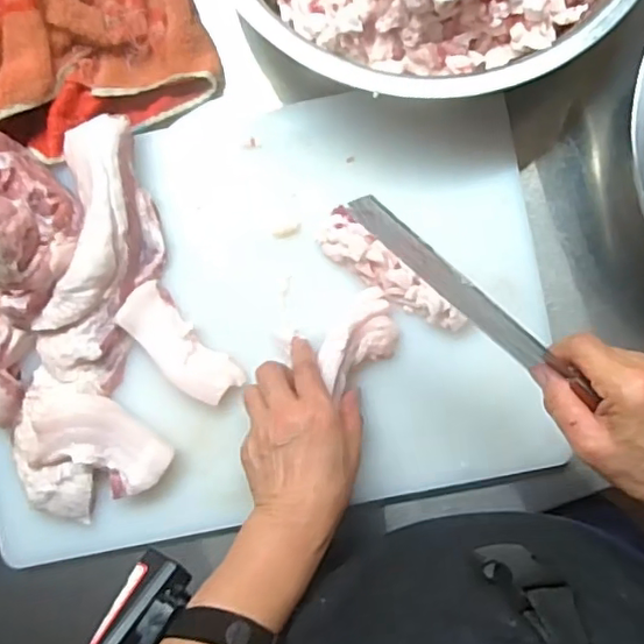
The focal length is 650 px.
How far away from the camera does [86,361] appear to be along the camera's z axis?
1.741ft

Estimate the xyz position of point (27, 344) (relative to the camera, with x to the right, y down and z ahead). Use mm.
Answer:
(-235, 16, 536)

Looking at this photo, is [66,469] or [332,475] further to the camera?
[66,469]

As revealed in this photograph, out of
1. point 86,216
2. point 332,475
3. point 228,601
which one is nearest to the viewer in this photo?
point 228,601

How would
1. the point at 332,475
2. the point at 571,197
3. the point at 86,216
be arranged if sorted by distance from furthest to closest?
the point at 571,197, the point at 86,216, the point at 332,475

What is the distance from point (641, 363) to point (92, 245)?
0.400 meters

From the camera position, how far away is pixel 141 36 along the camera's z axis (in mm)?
523

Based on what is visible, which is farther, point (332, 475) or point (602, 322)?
point (602, 322)

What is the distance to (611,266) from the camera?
0.613 m

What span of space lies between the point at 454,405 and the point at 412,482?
0.071m

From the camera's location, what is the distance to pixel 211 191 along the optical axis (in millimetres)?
546

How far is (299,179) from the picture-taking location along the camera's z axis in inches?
21.18

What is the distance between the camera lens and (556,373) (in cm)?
39.1

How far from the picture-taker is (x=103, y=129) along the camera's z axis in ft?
1.631

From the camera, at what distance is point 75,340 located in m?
0.528

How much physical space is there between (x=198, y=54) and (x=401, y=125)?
17.9 centimetres

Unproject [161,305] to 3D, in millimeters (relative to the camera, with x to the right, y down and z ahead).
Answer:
(-132, -15, 544)

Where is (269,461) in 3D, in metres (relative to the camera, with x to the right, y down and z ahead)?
(-0.036, 0.096, 0.464)

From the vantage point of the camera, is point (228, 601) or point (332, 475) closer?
point (228, 601)

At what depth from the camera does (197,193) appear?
546mm

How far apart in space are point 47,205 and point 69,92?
0.332ft

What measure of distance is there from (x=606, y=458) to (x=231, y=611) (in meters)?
0.243

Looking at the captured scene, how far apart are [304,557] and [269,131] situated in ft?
1.086
